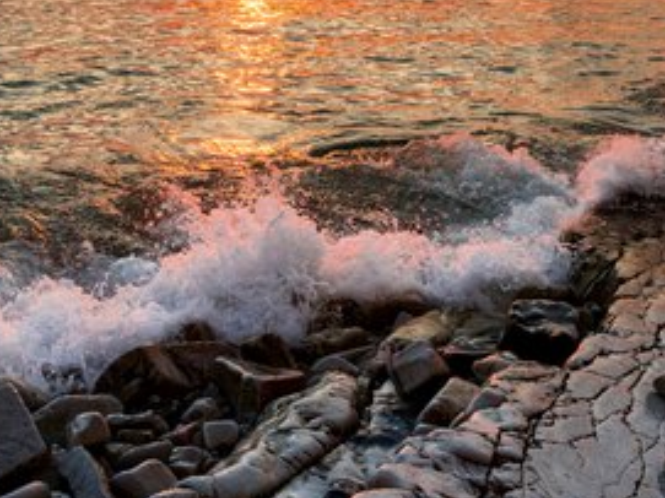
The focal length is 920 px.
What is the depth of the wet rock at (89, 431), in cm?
529.3
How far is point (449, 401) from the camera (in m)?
5.283
